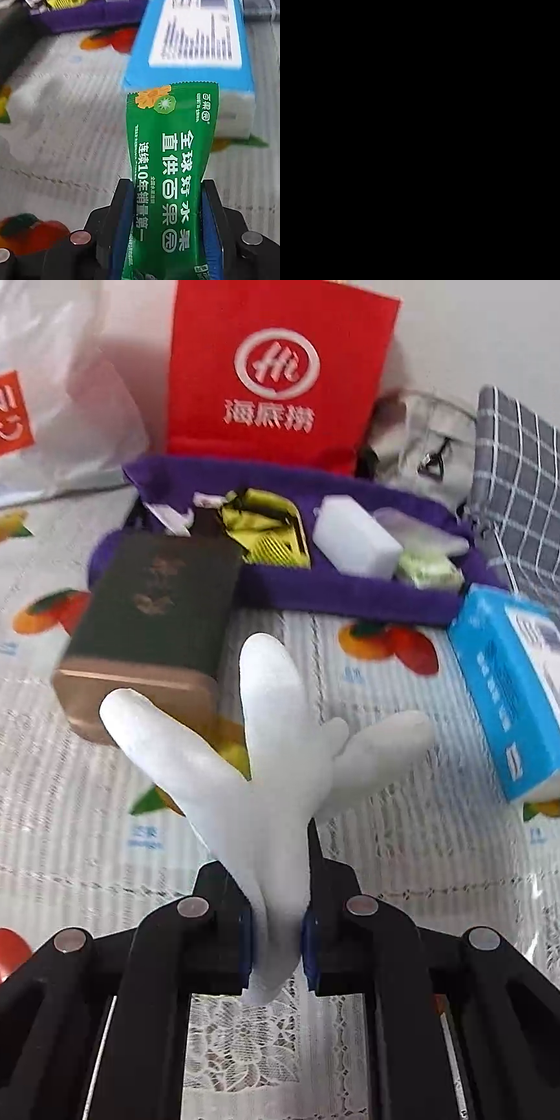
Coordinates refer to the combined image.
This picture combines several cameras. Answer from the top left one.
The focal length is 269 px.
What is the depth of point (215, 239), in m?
0.082
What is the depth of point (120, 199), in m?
0.101
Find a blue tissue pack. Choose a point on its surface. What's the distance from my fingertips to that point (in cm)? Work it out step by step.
Where the fingertips would meet: pixel (168, 192), depth ≈ 12.9 cm
Blue tissue pack: pixel (191, 41), depth ≈ 19.2 cm
Ahead = object depth − fingertip depth = 19.2 − 12.9 = 6.3 cm
Right of the fingertips ≈ 1.8 cm
Down from the fingertips ≈ -9.4 cm
Distance = √(ahead² + right² + down²) = √(6.3² + 1.8² + (-9.4)²) = 11.5 cm
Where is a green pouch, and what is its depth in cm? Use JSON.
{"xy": [172, 171], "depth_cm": 11.8}
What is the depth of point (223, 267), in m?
0.068
